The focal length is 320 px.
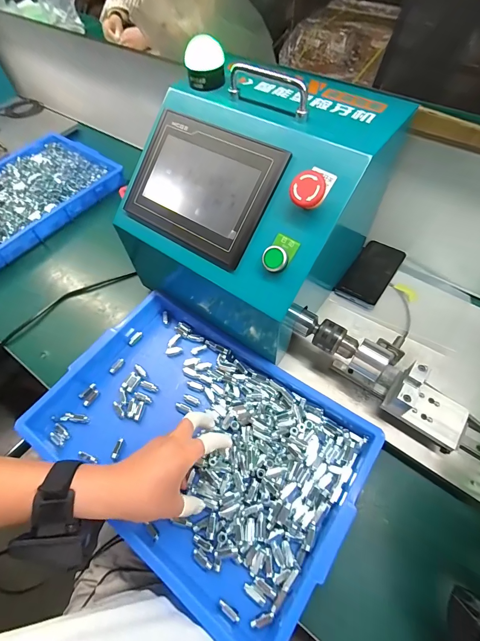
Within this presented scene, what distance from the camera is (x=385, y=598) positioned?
0.377 metres

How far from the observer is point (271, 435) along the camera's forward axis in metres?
0.435

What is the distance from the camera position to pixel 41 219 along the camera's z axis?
691mm

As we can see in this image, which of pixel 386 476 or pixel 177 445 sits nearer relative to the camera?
pixel 177 445

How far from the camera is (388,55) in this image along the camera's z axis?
3.830 ft

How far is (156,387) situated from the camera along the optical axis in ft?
1.648

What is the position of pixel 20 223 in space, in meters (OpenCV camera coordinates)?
(-0.475, -0.210, 0.691)

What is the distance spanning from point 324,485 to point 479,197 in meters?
0.639

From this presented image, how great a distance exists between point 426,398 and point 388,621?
0.850ft

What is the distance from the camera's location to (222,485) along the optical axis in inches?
16.46

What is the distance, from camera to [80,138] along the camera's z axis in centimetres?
94.6

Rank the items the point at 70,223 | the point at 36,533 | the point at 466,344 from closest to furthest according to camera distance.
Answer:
1. the point at 36,533
2. the point at 466,344
3. the point at 70,223

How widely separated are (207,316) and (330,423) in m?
0.264

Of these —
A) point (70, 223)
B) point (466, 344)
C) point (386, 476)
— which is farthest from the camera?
point (70, 223)

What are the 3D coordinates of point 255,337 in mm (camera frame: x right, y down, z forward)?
(25, 28, 528)

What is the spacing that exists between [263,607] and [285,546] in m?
0.063

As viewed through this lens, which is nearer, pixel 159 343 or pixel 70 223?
pixel 159 343

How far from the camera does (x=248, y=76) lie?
44.1cm

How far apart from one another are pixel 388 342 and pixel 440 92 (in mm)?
2094

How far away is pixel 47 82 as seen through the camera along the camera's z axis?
978 millimetres

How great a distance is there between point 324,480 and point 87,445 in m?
0.336

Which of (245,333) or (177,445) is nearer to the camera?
(177,445)

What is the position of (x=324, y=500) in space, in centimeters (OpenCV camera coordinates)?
(10.7, 22.8, 40.5)
